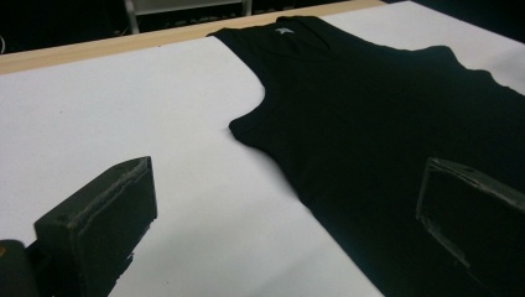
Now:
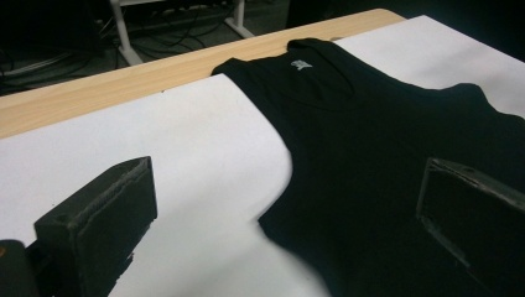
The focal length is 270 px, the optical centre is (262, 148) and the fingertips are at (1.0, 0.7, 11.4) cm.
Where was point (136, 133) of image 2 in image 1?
[134, 71]
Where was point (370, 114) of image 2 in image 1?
[342, 64]
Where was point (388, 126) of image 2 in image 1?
[357, 73]
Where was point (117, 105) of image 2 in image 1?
[119, 54]
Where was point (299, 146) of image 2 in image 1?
[273, 83]
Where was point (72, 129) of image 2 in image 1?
[80, 67]
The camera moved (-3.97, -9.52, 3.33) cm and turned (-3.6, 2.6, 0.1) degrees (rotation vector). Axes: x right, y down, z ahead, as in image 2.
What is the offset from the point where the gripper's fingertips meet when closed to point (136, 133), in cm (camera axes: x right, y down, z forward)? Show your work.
In image 1: (134, 71)
Lens distortion: small
With the camera's turn undone = (134, 71) rotated by (3.6, -2.6, -0.1) degrees = (116, 50)
Shift in y = 50 - 133 = -83 px
Pixels from centre = 50 - 148 = -98 px
Depth = (focal length * move down - pixels from centre * move ahead) / shift = (270 * (-9.52) - (-98) * 3.33) / (-83) = (-2570.4 - (-326.34)) / (-83) = -2244.06 / (-83) = 27.0 cm
Right of the camera = (x - centre x) * depth / focal length = (136 - 262) * 27.0 / 270 = -12.6 cm
Down from the camera = (y - centre y) * depth / focal length = (133 - 148) * 27.0 / 270 = -1.5 cm
Offset = (right, down, depth) - fingertips = (-12.6, -1.5, 27.0) - (1.0, 0.7, 11.4) = (-13.6, -2.2, 15.6) cm
Would the fingertips close on that exact spot? no
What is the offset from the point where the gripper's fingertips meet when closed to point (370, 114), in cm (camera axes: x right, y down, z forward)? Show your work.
In image 1: (342, 64)
Lens distortion: small
With the camera's turn undone = (342, 64) rotated by (3.6, -2.6, -0.1) degrees = (330, 46)
Shift in y = 46 - 114 = -68 px
Pixels from centre = 46 - 148 = -102 px
Depth = (focal length * move down - pixels from centre * move ahead) / shift = (270 * (-9.52) - (-102) * 3.33) / (-68) = (-2570.4 - (-339.66)) / (-68) = -2230.74 / (-68) = 32.8 cm
Right of the camera = (x - centre x) * depth / focal length = (370 - 262) * 32.8 / 270 = 13.1 cm
Down from the camera = (y - centre y) * depth / focal length = (114 - 148) * 32.8 / 270 = -4.1 cm
Offset = (right, down, depth) - fingertips = (13.1, -4.1, 32.8) - (1.0, 0.7, 11.4) = (12.1, -4.8, 21.4) cm
Would the fingertips close on that exact spot? no
